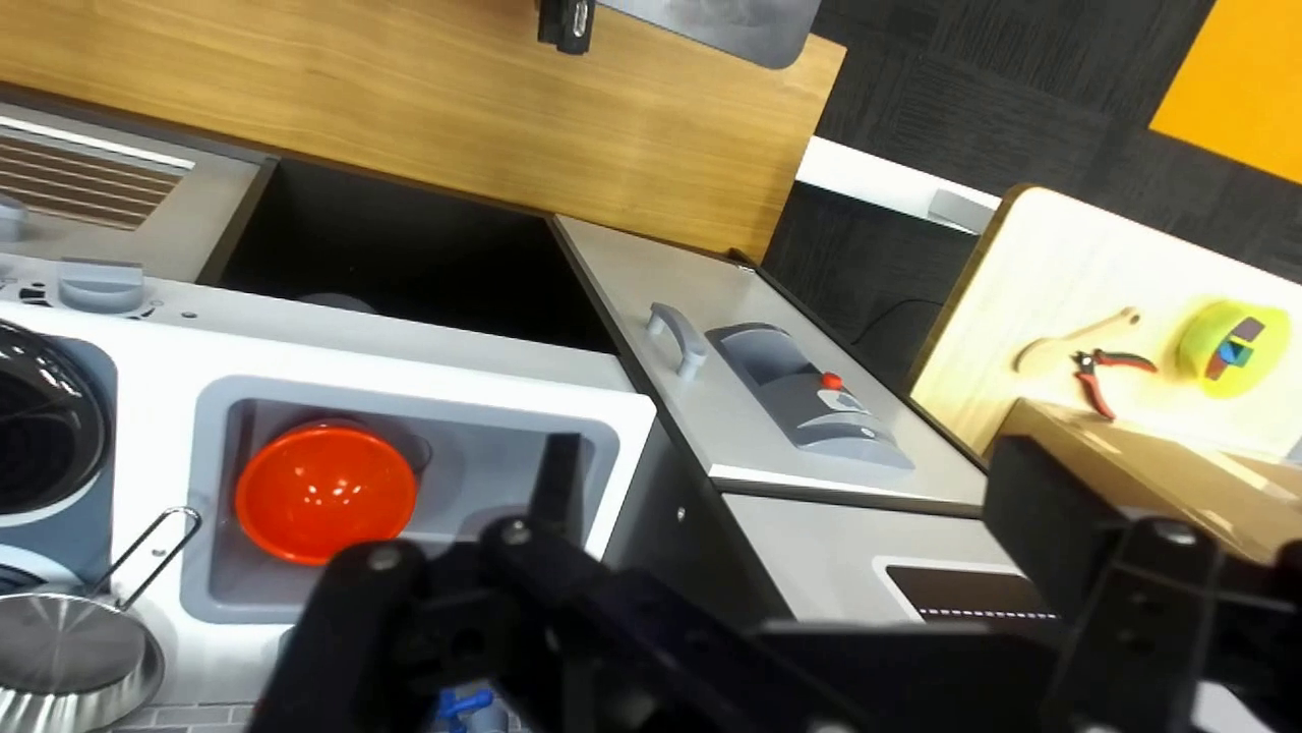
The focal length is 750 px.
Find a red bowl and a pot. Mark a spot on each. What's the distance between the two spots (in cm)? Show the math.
Red bowl: pixel (328, 482), depth ≈ 48.2 cm
Pot: pixel (78, 644), depth ≈ 44.2 cm
Difference across the image ≈ 15.8 cm
Depth difference = 48.2 - 44.2 = 4.0 cm
Straight-line distance = √(difference across the image² + depth difference²) = √(15.8² + 4.0²) = 16.3 cm
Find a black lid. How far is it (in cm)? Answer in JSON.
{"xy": [52, 405], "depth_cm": 38.1}
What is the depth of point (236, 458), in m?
0.446
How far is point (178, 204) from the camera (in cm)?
58.2
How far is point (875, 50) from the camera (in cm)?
100.6
